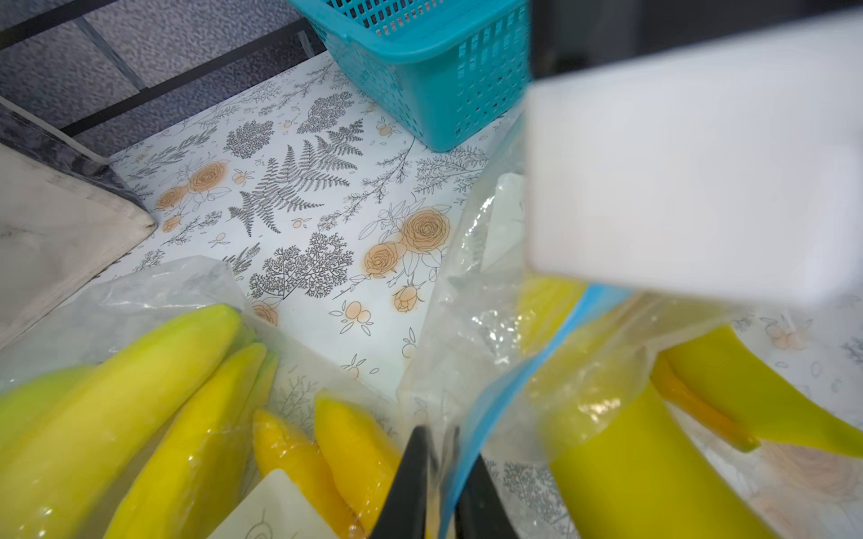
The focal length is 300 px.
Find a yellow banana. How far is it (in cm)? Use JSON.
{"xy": [151, 513], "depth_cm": 11.7}
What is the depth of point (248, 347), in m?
0.172
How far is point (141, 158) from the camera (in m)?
0.352
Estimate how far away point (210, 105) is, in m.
0.418
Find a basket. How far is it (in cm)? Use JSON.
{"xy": [436, 57], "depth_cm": 19.0}
